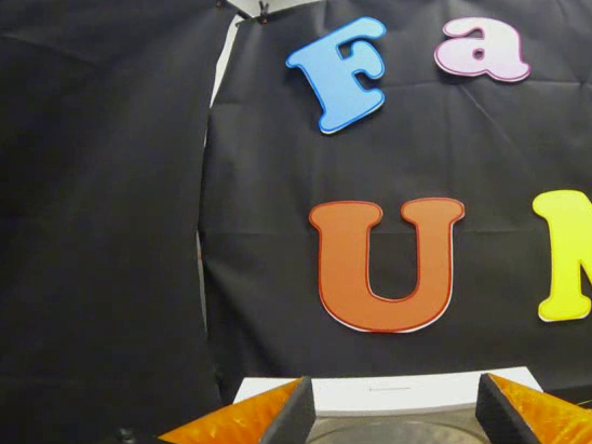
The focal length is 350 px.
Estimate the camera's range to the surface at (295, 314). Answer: Approximately 68.1 cm
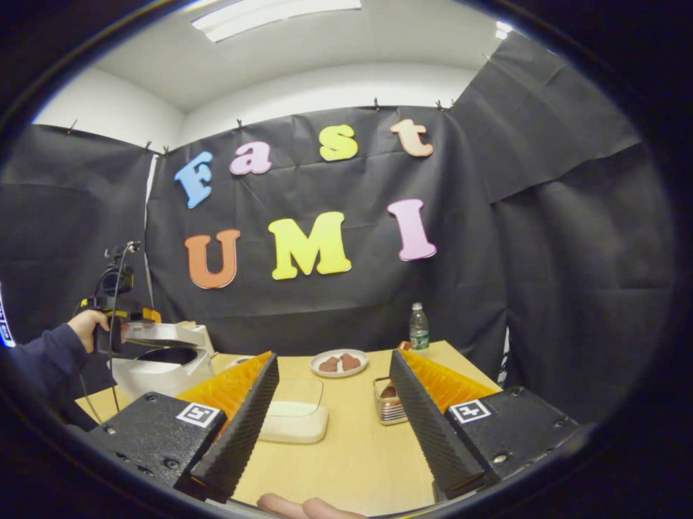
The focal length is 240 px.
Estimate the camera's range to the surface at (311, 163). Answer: Approximately 106.9 cm
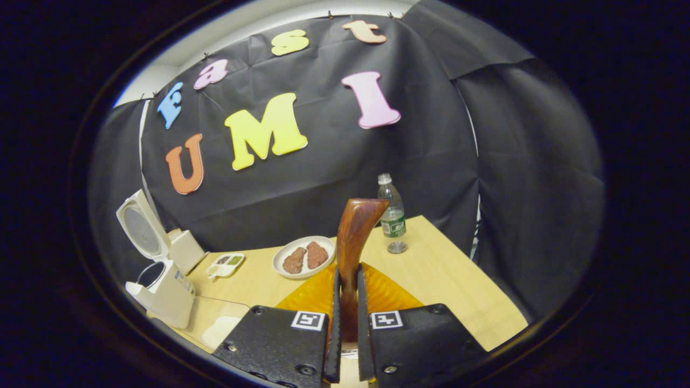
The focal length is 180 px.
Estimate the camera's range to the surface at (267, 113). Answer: Approximately 60.9 cm
